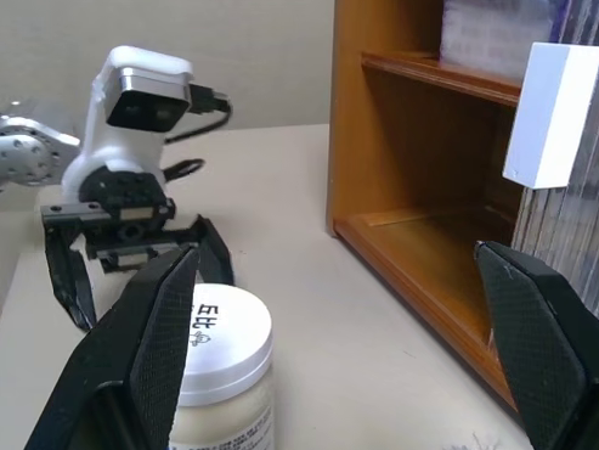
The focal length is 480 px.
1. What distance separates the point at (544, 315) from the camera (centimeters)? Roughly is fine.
8 centimeters
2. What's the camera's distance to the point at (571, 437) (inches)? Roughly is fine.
3 inches
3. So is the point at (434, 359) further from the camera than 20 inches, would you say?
no
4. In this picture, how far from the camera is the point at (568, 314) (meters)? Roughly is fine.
0.08 meters
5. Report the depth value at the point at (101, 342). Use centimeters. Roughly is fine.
7 centimeters
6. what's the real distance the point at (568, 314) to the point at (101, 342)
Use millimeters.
75 millimeters
